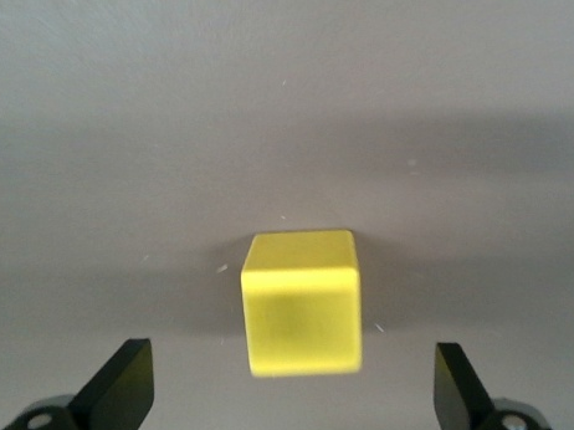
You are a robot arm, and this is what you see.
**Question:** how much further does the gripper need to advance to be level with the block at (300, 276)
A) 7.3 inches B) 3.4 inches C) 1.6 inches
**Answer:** C)

